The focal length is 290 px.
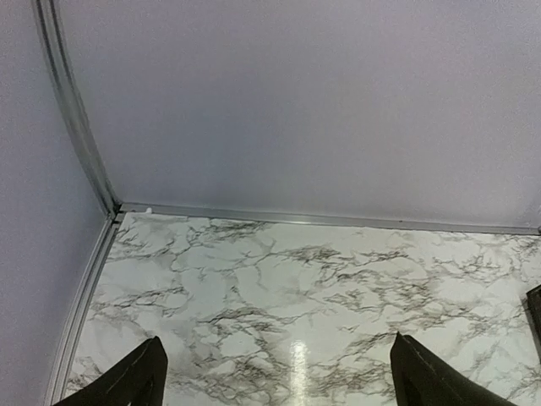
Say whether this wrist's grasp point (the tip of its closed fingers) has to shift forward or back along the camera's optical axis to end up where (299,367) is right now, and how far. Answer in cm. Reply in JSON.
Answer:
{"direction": "forward", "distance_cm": 28.0}

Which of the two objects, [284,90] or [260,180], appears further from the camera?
[260,180]

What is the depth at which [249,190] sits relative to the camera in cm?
54.5

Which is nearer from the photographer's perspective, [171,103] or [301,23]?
[301,23]

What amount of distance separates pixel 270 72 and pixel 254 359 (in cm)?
41.6

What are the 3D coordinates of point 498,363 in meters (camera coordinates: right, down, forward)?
(0.407, 0.282, 0.359)

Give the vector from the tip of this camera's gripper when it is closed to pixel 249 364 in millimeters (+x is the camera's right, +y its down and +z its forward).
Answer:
(-39, 173, 279)

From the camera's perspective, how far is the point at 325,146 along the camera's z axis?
0.47m

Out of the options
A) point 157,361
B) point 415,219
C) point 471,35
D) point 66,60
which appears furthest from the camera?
point 415,219

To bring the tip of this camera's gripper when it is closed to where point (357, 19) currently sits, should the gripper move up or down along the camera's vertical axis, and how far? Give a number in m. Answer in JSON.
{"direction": "up", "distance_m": 0.305}

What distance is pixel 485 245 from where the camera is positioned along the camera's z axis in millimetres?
548

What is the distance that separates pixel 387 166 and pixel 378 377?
0.36 metres

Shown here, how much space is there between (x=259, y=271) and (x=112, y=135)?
0.36m

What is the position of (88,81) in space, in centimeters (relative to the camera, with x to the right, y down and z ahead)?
(-31.2, -21.1, 37.2)

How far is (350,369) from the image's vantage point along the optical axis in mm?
372

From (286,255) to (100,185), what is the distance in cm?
41.1

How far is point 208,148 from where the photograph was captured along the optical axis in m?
0.47

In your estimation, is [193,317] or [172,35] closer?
[172,35]

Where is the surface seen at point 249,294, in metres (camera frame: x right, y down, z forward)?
(-0.043, 0.141, 0.452)

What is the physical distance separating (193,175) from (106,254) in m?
0.24

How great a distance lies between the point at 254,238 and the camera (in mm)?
531

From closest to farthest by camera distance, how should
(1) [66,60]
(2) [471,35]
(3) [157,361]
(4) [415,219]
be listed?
(3) [157,361] → (2) [471,35] → (1) [66,60] → (4) [415,219]

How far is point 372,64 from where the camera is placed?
0.36m

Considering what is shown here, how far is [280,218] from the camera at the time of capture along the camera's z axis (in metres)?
0.57

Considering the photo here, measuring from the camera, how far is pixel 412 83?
372mm

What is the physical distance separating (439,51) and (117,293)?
0.65 m

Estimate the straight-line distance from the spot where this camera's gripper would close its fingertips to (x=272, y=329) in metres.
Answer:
0.35
